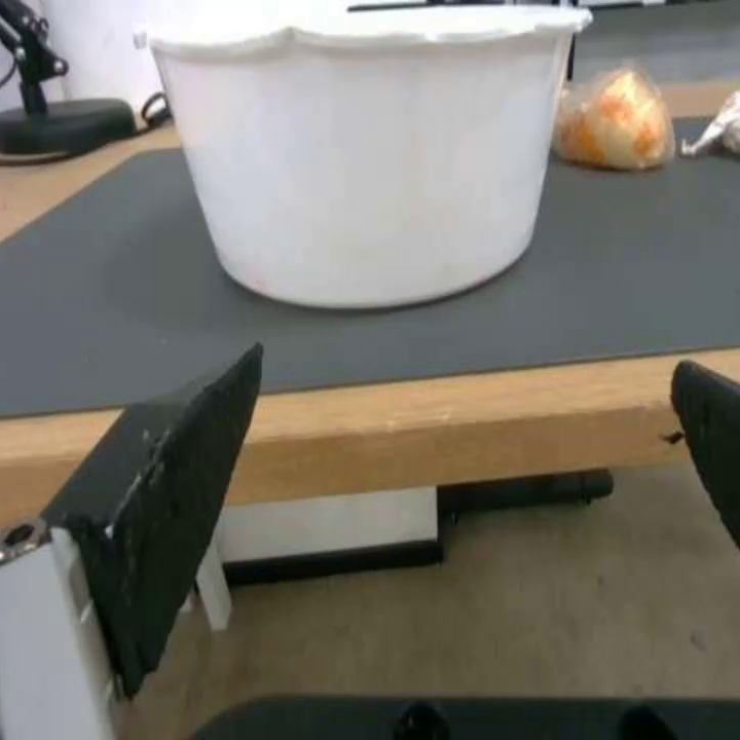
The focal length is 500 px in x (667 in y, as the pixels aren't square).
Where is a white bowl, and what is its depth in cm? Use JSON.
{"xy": [366, 150], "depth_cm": 20.5}
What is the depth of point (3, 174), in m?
0.499
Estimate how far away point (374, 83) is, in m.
0.192
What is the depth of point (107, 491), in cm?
7.5
